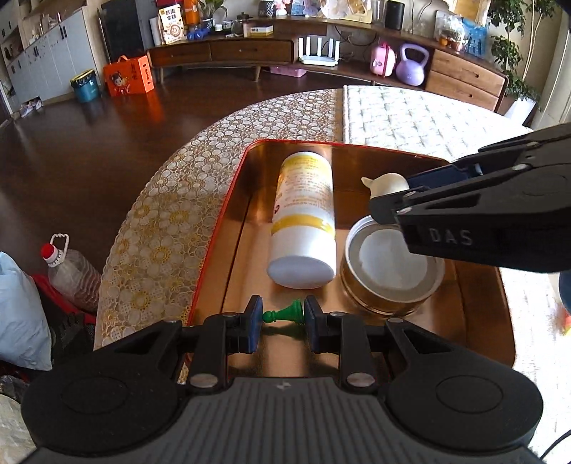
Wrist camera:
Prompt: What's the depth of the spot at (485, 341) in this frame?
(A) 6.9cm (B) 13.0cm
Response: (B) 13.0cm

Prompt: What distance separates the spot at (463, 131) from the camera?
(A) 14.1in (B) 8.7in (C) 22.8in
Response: (A) 14.1in

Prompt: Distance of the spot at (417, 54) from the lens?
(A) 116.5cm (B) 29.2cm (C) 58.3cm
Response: (A) 116.5cm

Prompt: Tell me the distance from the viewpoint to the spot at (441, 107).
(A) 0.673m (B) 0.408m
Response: (B) 0.408m

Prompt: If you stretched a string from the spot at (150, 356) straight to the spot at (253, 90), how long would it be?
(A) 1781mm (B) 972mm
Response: (A) 1781mm

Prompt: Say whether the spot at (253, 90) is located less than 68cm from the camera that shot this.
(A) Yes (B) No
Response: (B) No

